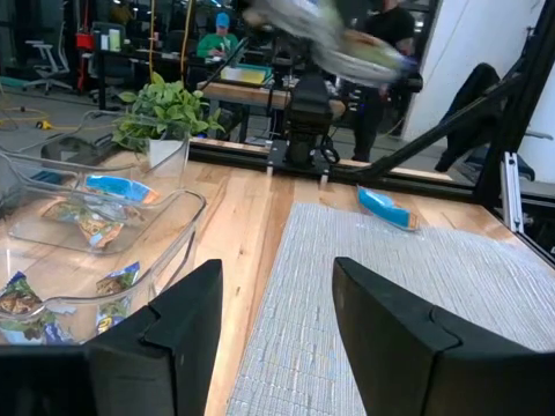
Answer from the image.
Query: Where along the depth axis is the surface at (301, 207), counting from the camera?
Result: 61.5 cm
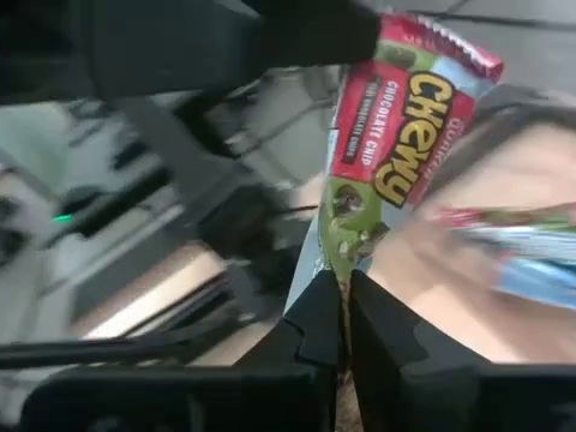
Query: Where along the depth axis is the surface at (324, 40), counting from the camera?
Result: 10.6 cm
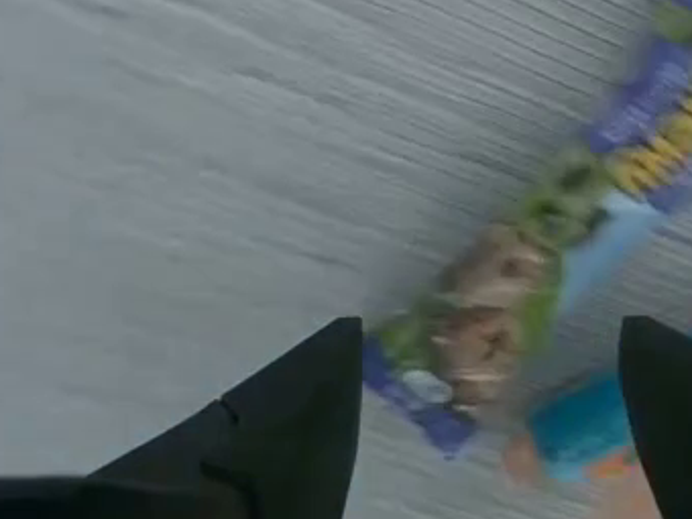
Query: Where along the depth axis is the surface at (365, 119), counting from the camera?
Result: 16.4 cm
